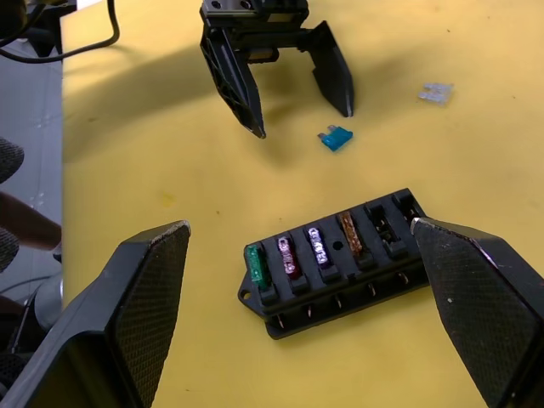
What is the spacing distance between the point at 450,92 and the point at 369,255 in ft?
0.503

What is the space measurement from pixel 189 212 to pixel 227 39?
10.9 cm

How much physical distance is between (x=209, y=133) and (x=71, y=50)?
213mm

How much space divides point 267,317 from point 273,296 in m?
0.014

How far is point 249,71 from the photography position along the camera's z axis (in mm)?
203

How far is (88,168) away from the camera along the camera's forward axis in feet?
0.827

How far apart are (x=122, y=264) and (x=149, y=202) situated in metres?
0.164

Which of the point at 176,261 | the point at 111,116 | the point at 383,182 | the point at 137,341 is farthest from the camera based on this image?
the point at 111,116

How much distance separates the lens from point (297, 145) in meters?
0.230

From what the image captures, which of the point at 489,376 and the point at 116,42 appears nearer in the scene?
the point at 489,376

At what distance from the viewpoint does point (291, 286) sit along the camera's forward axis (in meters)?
0.152

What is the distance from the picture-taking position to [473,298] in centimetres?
7.5

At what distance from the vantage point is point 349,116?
0.761 feet

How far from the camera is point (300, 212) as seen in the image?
204 mm

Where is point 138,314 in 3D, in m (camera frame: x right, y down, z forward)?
(-0.026, 0.023, 0.066)

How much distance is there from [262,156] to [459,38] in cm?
18.6

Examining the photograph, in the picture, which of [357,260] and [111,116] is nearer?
[357,260]

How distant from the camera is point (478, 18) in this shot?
0.879ft

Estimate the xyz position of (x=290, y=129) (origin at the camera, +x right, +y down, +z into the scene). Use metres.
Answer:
(0.014, -0.051, 0.238)

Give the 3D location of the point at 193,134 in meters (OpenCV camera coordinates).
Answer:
(-0.058, -0.050, 0.250)

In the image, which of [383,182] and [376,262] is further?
[383,182]

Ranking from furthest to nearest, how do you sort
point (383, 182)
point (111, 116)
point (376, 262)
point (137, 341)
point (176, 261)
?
point (111, 116)
point (383, 182)
point (376, 262)
point (176, 261)
point (137, 341)

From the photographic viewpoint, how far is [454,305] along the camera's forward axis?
0.272 feet
